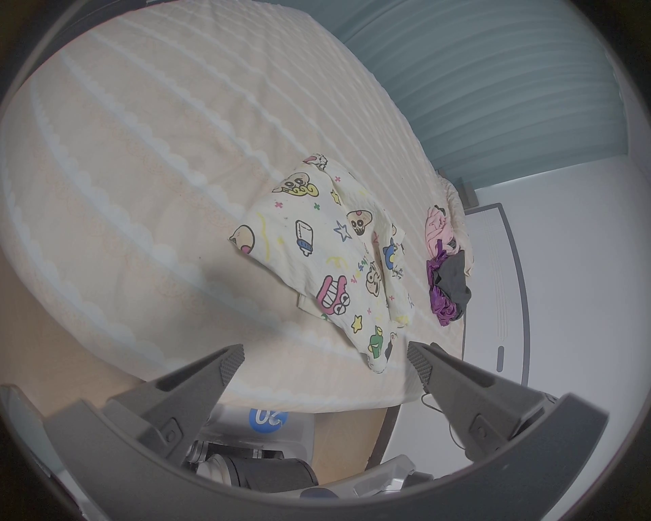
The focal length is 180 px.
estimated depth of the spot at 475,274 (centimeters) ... 105.2
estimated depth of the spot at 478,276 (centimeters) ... 102.5
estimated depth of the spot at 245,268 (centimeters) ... 16.4
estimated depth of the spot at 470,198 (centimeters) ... 131.8
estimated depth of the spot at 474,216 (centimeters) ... 124.0
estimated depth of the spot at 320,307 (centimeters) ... 17.7
